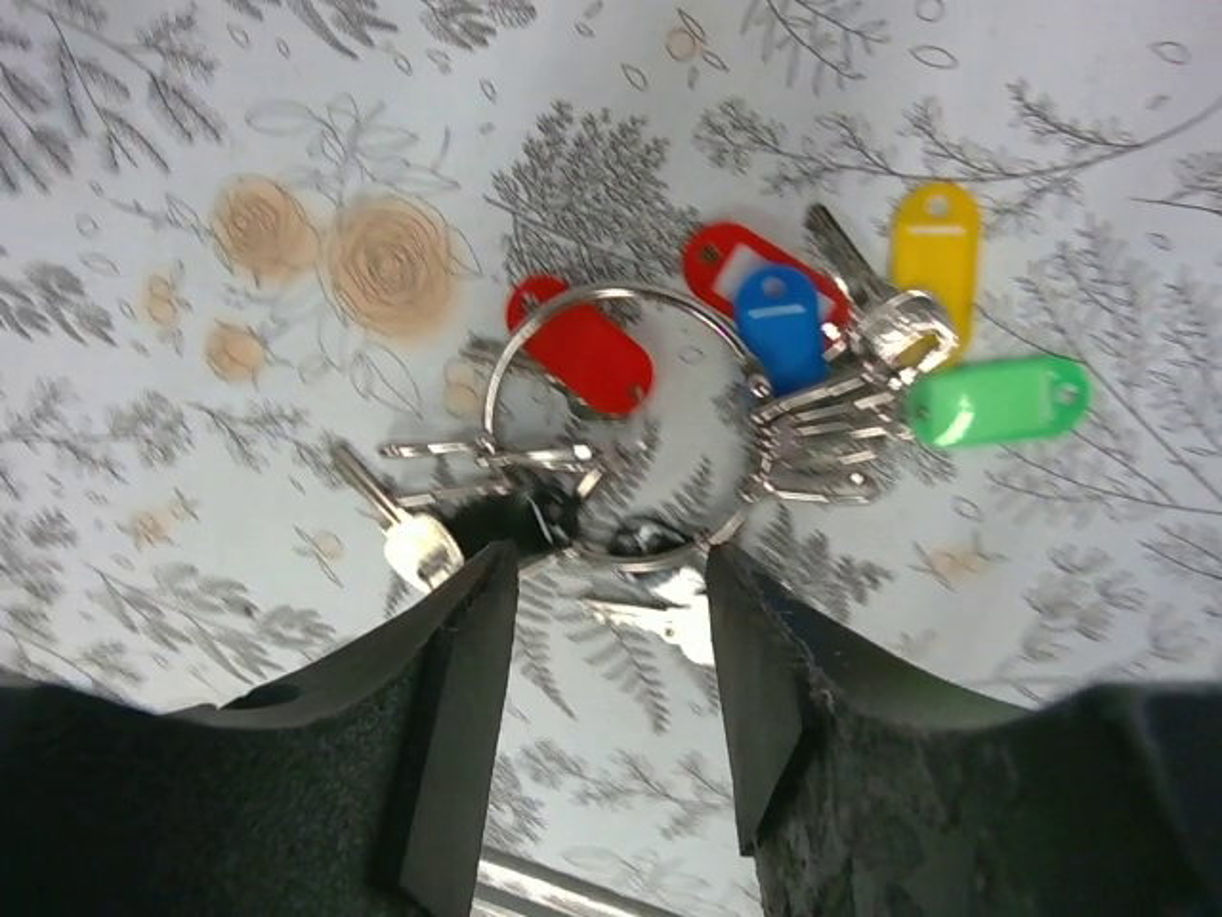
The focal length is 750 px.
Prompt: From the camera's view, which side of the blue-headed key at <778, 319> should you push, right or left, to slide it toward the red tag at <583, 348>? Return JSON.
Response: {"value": "right"}

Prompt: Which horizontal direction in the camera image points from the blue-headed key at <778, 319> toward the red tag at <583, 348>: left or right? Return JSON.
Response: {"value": "left"}

